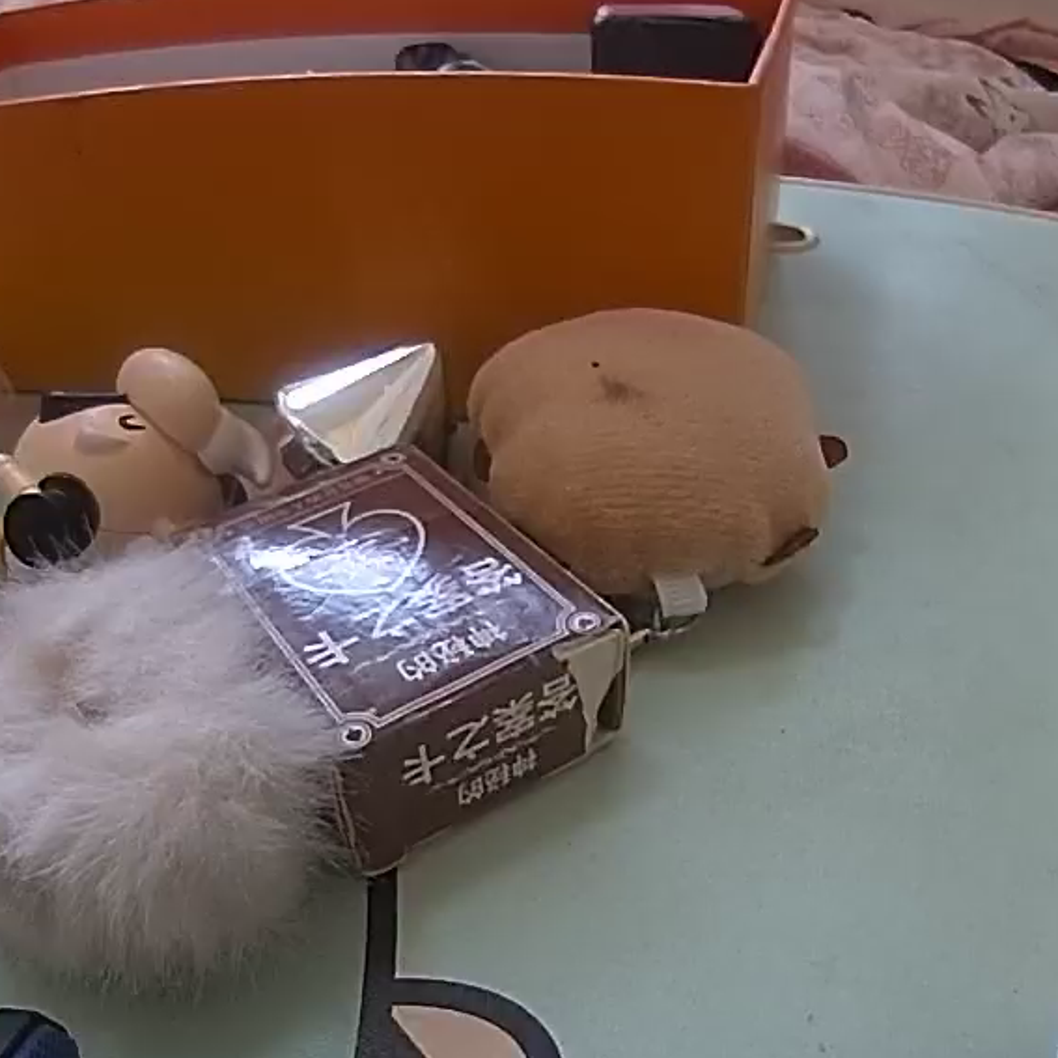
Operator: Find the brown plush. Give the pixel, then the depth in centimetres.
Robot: column 646, row 437, 15.3 cm
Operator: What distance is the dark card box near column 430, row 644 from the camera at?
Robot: Roughly 13.2 cm.
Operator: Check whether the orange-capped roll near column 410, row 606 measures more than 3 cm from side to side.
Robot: Not visible.
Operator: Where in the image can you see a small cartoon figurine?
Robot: column 116, row 473
